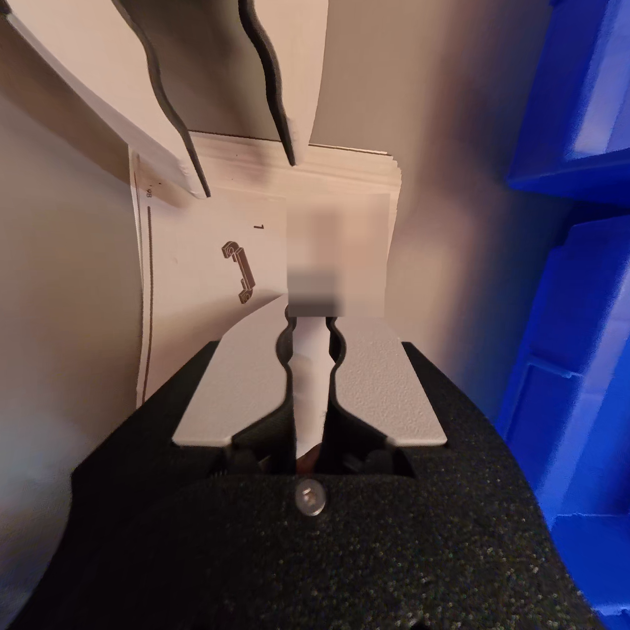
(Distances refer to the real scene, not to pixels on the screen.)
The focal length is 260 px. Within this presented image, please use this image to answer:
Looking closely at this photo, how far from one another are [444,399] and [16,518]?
27.9 centimetres

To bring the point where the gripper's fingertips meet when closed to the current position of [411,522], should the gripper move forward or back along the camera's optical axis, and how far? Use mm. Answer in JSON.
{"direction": "back", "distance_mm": 98}

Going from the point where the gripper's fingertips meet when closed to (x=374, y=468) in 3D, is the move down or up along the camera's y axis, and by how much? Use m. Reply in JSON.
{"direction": "down", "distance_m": 0.042}

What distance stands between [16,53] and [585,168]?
8.83 inches

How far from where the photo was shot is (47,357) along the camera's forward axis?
0.15 metres

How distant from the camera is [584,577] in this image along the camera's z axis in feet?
0.52

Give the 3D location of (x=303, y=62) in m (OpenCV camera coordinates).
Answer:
(-0.004, -0.079, 0.083)

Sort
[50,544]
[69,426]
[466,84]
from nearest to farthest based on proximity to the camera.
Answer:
[466,84]
[69,426]
[50,544]

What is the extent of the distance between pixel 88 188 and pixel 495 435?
0.628 ft

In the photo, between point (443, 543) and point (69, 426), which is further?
point (69, 426)

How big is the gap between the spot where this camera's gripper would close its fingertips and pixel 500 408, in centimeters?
14.8

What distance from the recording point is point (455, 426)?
6.8 cm

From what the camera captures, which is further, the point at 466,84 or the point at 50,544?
the point at 50,544

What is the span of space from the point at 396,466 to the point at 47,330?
188 millimetres

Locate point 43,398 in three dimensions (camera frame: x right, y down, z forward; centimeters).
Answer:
(-16.0, 4.9, 15.6)

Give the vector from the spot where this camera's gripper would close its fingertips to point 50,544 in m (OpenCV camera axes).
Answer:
(-0.181, 0.168, 0.039)

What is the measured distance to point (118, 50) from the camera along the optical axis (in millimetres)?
68

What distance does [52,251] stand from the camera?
0.14 m

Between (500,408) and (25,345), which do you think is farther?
(500,408)

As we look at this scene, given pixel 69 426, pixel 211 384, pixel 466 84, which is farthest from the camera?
pixel 69 426

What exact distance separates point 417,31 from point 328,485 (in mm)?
183

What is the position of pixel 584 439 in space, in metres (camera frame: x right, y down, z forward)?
(0.117, 0.054, 0.115)

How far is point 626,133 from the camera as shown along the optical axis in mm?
133

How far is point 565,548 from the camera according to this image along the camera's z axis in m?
0.17

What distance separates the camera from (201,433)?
0.07 metres

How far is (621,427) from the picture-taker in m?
0.18

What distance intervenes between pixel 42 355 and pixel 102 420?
0.162 ft
